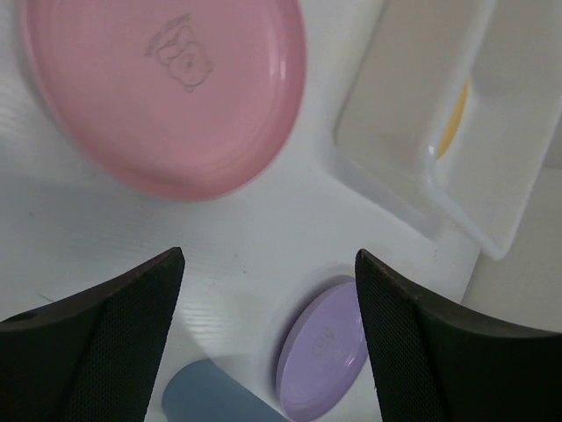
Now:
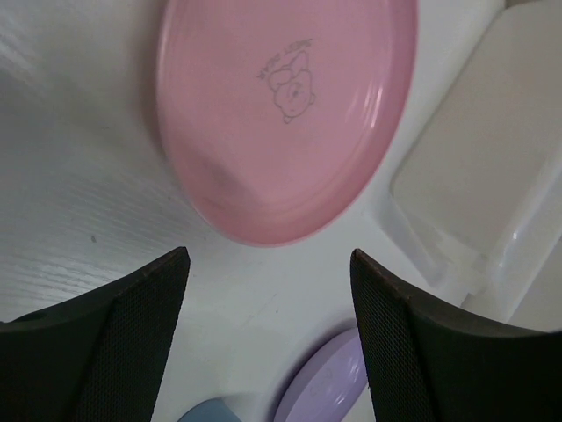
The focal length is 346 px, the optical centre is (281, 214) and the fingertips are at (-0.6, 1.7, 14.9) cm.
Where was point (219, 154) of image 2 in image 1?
[131, 129]
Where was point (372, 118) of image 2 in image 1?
[281, 71]
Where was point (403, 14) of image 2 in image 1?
out of view
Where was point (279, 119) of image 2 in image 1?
[181, 89]
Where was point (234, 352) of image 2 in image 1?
[210, 314]
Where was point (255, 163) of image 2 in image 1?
[171, 132]
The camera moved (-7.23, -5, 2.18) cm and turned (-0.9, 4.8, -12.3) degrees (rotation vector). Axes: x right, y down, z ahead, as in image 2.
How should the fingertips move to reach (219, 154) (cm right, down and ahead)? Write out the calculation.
In image 1: (131, 129)
Lens distortion: small
Corrected for the turn = (131, 129) rotated by (0.9, -4.8, 12.3) degrees = (118, 85)
Disparity in x = 118 - 219 = -101 px
Pixels from centre = 118 - 281 = -163 px
Depth = (focal length · move right - pixels from centre · move ahead) / disparity = (346 · (-7.23) - (-163) · 2.18) / (-101) = (-2501.58 - (-355.34)) / (-101) = -2146.24 / (-101) = 21.2 cm
Right of the camera = (x - centre x) · depth / focal length = (219 - 281) · 21.2 / 346 = -3.8 cm
Down from the camera = (y - centre y) · depth / focal length = (154 - 214) · 21.2 / 346 = -3.7 cm
From the fingertips = (right, down, depth) - fingertips = (-3.8, -3.7, 21.2) - (-0.6, 1.7, 14.9) = (-3.2, -5.4, 6.3) cm
Between the fingers? no
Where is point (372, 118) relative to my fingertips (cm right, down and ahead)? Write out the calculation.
In image 1: (281, 71)
Lens distortion: small
Corrected for the turn = (281, 71) rotated by (0.9, -4.8, 12.3) degrees = (283, 65)
Disparity in x = 283 - 372 = -89 px
Pixels from centre = 283 - 281 = 2 px
Depth = (focal length · move right - pixels from centre · move ahead) / disparity = (346 · (-7.23) - 2 · 2.18) / (-89) = (-2501.58 - 4.36) / (-89) = -2505.94 / (-89) = 28.2 cm
Right of the camera = (x - centre x) · depth / focal length = (372 - 281) · 28.2 / 346 = 7.4 cm
Down from the camera = (y - centre y) · depth / focal length = (118 - 214) · 28.2 / 346 = -7.8 cm
From the fingertips = (right, down, depth) - fingertips = (7.4, -7.8, 28.2) - (-0.6, 1.7, 14.9) = (8.0, -9.5, 13.3) cm
Between the fingers? no
